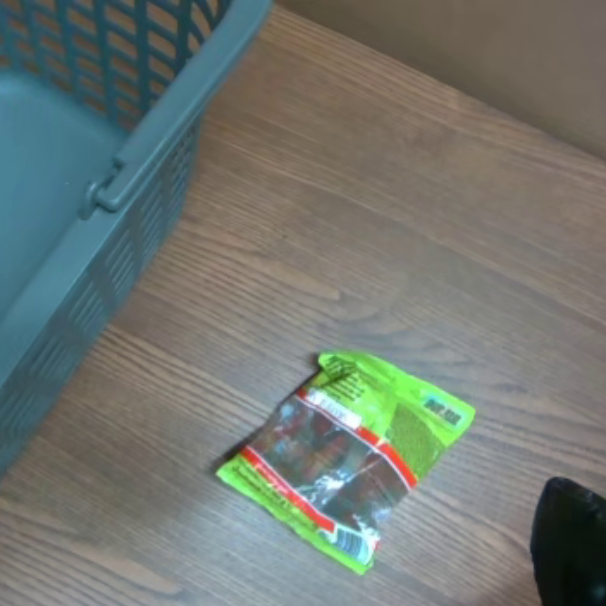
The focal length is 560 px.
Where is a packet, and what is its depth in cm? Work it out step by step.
Location: (358, 432)
Opposite edges: (289, 525), (398, 369)
Span in the image = √((398 - 289)² + (525 - 369)²) = 190 px
Actual span ≈ 15.8 cm
Distance from the camera = focal length · actual span / span in the image = 560 · 15.8 / 190 = 46.6 cm
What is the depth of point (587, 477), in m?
0.49
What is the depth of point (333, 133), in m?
0.55
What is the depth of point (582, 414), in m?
0.50
